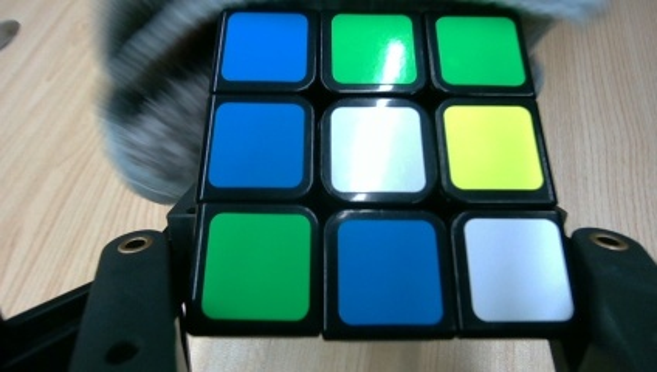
I want to know how far the spot at (439, 127) is from the camera.
0.07 metres
How far from the camera would you say the spot at (279, 121) is?
0.07 metres
The spot at (615, 62) or the spot at (349, 135), farther from camera?
the spot at (615, 62)
how far away is the spot at (273, 327) from the camera in this shot
0.06 metres
Give the depth of the spot at (205, 295) relative to the camera.
0.07 metres
Can you tell how far the spot at (620, 258) is from the camera?
0.07 metres
